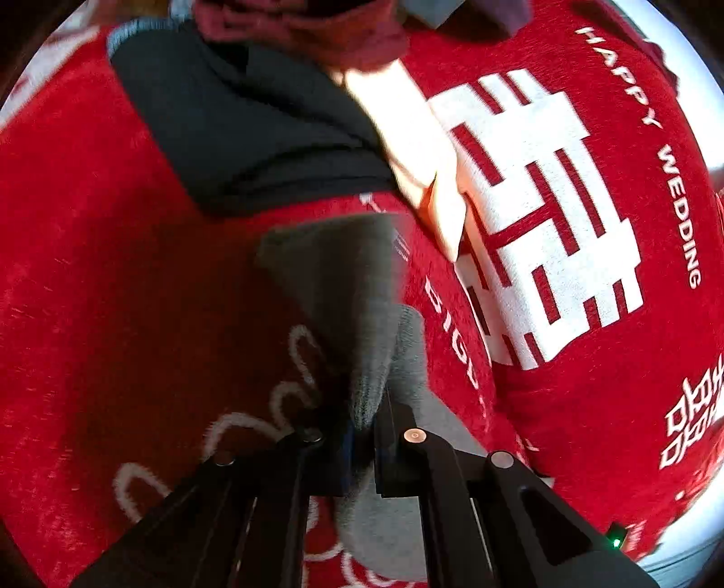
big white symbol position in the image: (543, 217)
